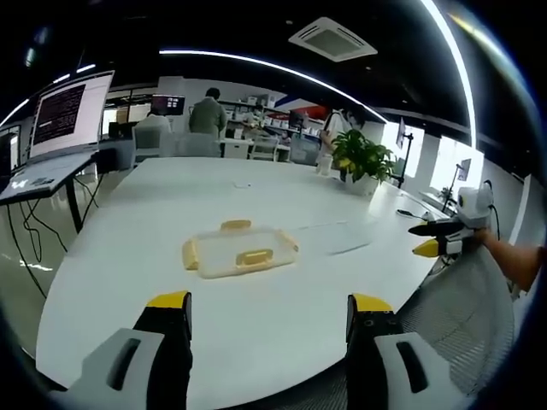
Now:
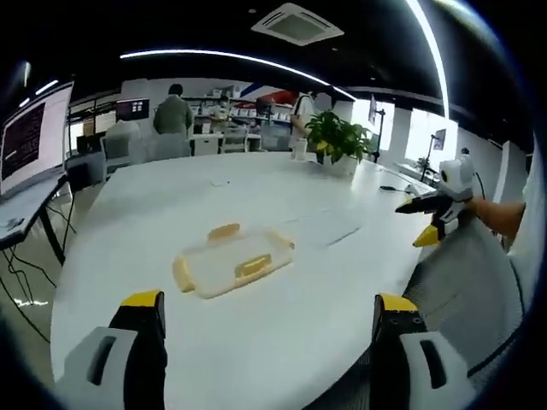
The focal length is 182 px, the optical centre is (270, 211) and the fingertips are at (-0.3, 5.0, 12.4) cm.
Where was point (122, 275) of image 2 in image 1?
[135, 248]
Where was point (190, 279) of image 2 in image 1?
[195, 260]
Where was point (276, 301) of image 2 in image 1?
[270, 292]
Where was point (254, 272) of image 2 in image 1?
[255, 264]
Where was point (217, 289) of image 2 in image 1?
[217, 272]
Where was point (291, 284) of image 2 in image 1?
[287, 281]
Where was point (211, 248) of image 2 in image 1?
[222, 237]
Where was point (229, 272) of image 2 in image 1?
[232, 260]
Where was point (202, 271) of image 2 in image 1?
[208, 255]
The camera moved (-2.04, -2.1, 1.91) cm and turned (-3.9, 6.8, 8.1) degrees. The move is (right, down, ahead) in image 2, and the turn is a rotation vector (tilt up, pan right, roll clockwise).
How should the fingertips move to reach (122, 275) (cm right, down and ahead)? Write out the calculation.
In image 1: (135, 248)
Lens distortion: too large to triangulate
Estimated depth ≈ 20.4 cm
Right of the camera ≈ -23.8 cm
Down from the camera ≈ 10.2 cm
Offset = (right, down, depth) - fingertips = (-23.8, 10.2, 20.4) - (-0.3, 5.0, 12.4) = (-23.5, 5.2, 8.0) cm
Between the fingers? no
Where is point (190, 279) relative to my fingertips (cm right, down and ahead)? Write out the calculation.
In image 1: (195, 260)
Lens distortion: too large to triangulate
Estimated depth ≈ 22.6 cm
Right of the camera ≈ -11.4 cm
Down from the camera ≈ 9.6 cm
Offset = (right, down, depth) - fingertips = (-11.4, 9.6, 22.6) - (-0.3, 5.0, 12.4) = (-11.1, 4.6, 10.2) cm
Between the fingers? no
